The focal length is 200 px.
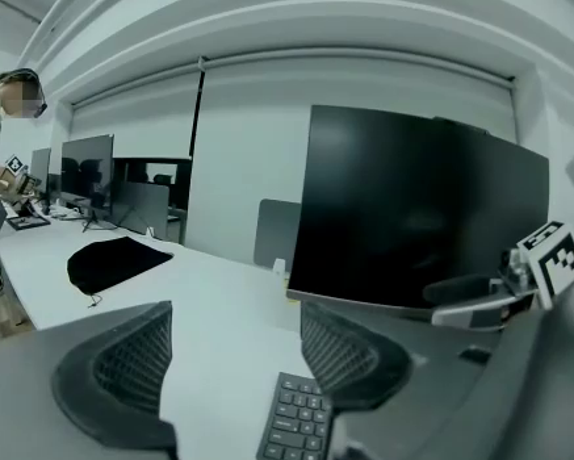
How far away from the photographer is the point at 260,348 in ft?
1.161

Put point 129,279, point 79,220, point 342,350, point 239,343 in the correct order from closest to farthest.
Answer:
1. point 342,350
2. point 239,343
3. point 129,279
4. point 79,220

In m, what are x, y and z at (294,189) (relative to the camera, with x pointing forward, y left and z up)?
(0.921, -0.040, 0.185)

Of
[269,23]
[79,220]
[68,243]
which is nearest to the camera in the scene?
[68,243]

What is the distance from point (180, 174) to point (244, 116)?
1.643 feet

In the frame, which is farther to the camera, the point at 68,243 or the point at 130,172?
the point at 130,172

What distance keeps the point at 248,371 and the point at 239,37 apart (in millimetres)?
1260

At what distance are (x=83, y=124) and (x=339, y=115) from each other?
2.397 m

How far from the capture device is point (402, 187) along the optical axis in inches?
11.66

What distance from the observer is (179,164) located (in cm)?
99.9

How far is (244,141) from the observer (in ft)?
3.012

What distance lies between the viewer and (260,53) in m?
0.794

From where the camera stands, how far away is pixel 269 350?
355mm

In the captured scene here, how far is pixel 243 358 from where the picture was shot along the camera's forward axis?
32.2cm

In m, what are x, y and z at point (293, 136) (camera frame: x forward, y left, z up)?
(0.881, -0.044, 0.440)

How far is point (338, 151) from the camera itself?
11.76 inches

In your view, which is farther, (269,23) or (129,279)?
(269,23)

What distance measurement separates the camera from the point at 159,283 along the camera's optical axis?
0.474 metres

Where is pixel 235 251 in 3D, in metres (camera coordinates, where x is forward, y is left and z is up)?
(1.018, 0.264, -0.118)

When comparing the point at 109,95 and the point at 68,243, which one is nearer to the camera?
the point at 68,243

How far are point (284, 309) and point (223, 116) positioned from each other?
37.83 inches

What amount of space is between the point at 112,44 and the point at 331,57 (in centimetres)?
151.2

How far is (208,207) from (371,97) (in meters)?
0.984
